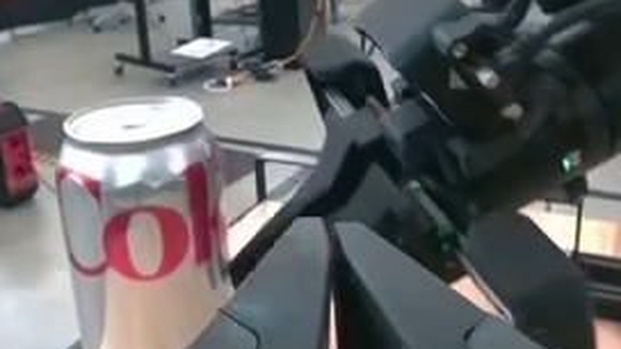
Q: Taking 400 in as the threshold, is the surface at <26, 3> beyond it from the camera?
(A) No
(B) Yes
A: A
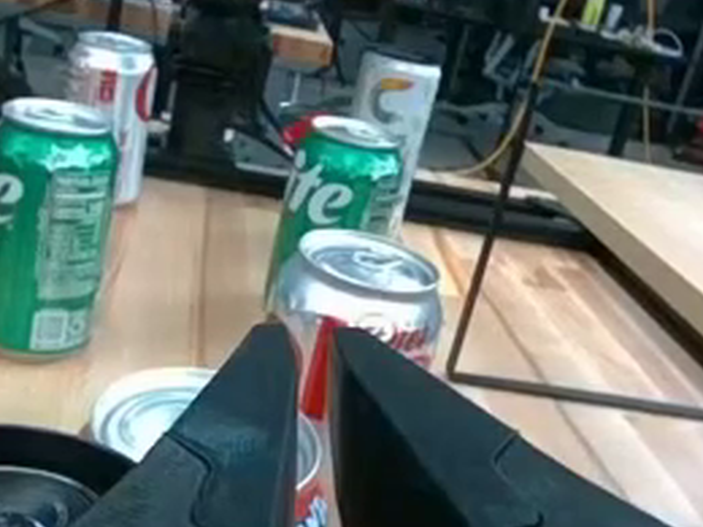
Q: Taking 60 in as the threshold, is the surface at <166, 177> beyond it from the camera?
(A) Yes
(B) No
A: B
